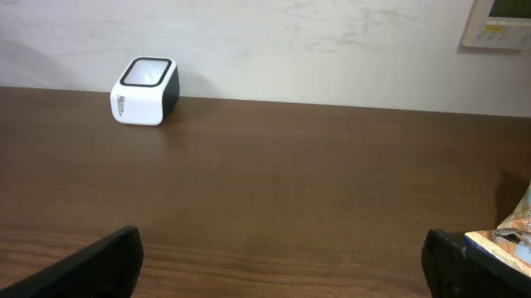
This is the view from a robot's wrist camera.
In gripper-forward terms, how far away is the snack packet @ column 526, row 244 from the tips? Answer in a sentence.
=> In the pointing direction, the distance still to close between the jaws and the snack packet @ column 526, row 244 is 14.0 centimetres.
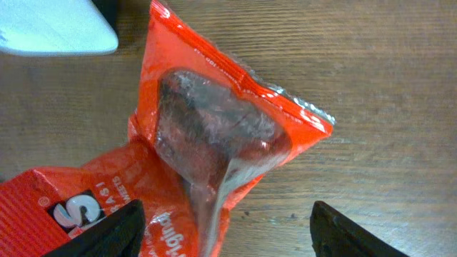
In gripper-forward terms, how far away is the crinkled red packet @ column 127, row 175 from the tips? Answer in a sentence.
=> In the pointing direction, the distance still to close between the jaws and the crinkled red packet @ column 127, row 175 is 1.7 centimetres.
